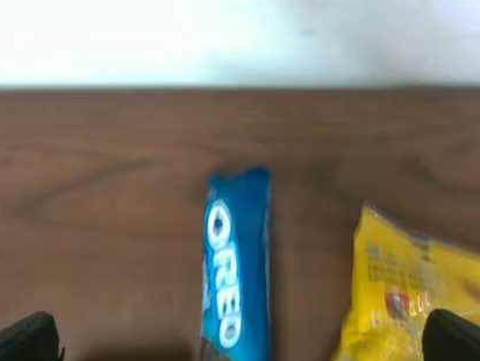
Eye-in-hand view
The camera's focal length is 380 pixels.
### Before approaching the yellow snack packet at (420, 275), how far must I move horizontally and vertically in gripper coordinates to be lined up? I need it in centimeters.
11.8 centimeters to the right; 7.1 centimeters down

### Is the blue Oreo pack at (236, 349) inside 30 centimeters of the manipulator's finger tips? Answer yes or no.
Yes

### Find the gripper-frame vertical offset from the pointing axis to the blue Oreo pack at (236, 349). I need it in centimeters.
9.1 centimeters down

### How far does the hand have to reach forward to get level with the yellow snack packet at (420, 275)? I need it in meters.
0.128 meters

